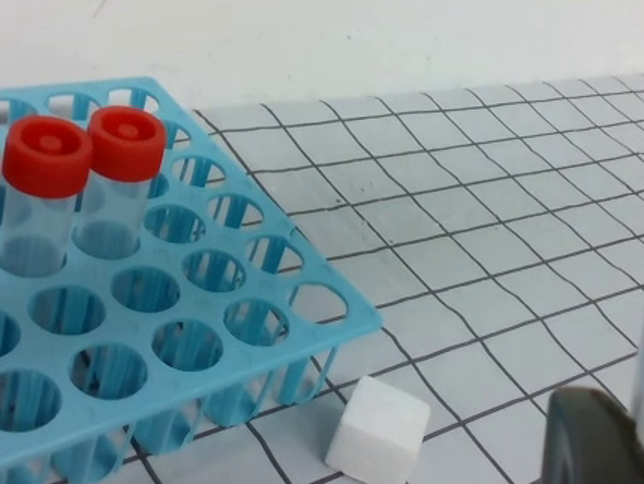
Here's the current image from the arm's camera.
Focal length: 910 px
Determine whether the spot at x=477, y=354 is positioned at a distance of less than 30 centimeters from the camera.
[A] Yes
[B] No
B
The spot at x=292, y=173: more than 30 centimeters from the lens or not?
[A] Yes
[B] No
A
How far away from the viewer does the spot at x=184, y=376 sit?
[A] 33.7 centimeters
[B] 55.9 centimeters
A
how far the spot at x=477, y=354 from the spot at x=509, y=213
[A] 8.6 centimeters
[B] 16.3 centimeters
B
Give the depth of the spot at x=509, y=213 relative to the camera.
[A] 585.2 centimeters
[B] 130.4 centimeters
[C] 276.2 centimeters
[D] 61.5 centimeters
D
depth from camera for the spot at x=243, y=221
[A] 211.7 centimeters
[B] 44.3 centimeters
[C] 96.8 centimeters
B
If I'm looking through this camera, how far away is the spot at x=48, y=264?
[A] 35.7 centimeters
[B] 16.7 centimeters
A
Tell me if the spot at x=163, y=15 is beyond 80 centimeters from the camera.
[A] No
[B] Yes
A
